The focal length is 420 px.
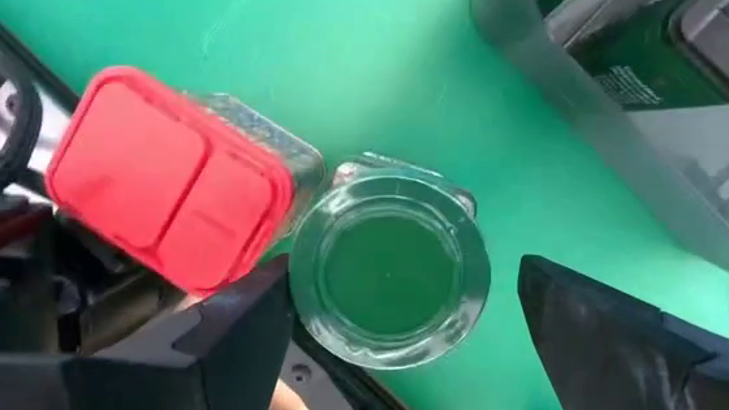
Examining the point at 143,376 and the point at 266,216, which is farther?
the point at 266,216

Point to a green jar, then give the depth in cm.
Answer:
(388,270), 10.0 cm

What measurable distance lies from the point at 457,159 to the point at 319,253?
0.373ft

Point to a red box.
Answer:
(172, 194)

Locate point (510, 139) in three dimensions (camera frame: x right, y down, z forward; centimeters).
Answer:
(6.7, -3.0, 19.2)

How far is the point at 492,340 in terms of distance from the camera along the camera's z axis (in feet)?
0.68

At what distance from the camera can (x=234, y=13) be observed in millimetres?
188

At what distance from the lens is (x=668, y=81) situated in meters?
0.12

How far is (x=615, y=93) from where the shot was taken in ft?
0.47

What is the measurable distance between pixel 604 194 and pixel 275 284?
6.62 inches

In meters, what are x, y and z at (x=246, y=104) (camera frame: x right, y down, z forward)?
(-0.054, -0.046, 0.192)

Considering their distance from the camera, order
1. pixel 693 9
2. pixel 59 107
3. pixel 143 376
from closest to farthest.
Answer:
pixel 143 376 < pixel 693 9 < pixel 59 107

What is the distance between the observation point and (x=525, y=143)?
0.19 m

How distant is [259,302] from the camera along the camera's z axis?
0.08m

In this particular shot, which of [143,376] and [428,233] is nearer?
[143,376]

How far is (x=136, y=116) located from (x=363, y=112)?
102 millimetres

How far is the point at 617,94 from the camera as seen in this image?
0.14m

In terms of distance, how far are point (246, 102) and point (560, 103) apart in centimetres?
13.9

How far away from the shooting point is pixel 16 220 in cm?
10.4
